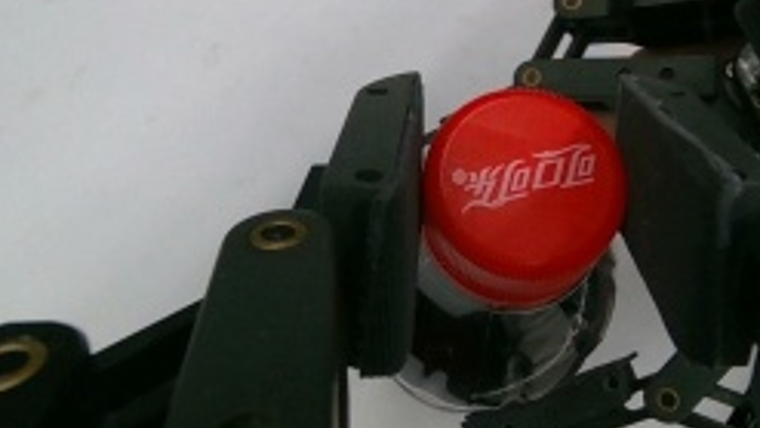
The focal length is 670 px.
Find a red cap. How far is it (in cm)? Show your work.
Position in the image: (524, 173)
Opposite edges: (524, 90), (524, 309)
Size in the image = 309 − 90 = 219 px
True size ≈ 3.4 cm
Depth = focal length × true size / size in the image = 670 × 3.4 / 219 = 10.4 cm
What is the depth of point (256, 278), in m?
0.07
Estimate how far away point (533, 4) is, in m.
0.35
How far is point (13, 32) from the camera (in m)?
0.30
